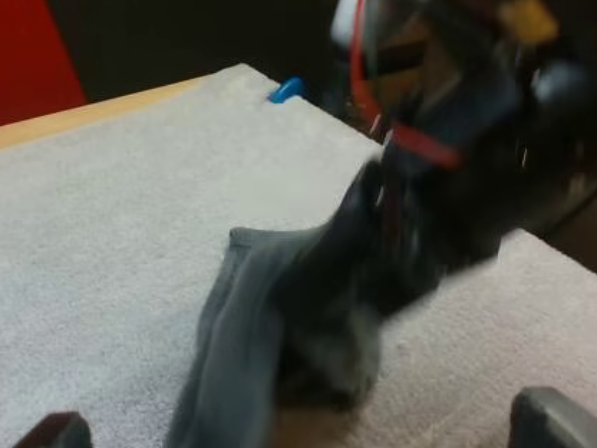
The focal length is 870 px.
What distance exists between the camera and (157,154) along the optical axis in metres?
0.699

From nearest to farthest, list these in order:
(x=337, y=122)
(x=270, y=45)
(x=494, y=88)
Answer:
(x=494, y=88), (x=337, y=122), (x=270, y=45)

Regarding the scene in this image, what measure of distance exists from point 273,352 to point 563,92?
0.545ft

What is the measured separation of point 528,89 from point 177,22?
3.291ft

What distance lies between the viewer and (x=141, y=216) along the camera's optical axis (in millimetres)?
625

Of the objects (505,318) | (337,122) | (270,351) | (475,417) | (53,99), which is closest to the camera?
(270,351)

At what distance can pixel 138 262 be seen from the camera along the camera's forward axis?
0.581m

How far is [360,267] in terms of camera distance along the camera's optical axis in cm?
35.5

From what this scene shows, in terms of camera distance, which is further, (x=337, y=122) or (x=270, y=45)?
(x=270, y=45)

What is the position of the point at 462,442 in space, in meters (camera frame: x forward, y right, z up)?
(0.500, 0.094, -0.125)

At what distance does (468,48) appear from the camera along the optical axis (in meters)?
0.296

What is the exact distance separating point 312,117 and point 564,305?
0.293 m

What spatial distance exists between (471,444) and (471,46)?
0.278m

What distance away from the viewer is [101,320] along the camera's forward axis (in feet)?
1.725

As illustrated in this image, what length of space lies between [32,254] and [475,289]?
1.012ft

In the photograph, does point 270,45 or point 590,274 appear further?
point 270,45

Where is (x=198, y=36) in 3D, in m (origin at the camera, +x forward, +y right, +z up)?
(1.279, -0.145, 0.272)

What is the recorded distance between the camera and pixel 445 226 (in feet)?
1.082

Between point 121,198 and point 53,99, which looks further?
point 53,99

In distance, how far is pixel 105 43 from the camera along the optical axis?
117.5 cm

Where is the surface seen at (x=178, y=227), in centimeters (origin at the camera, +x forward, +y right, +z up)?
(62.3, -8.6, -0.2)

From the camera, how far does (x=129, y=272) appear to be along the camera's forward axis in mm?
571

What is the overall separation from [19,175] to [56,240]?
8.2 centimetres
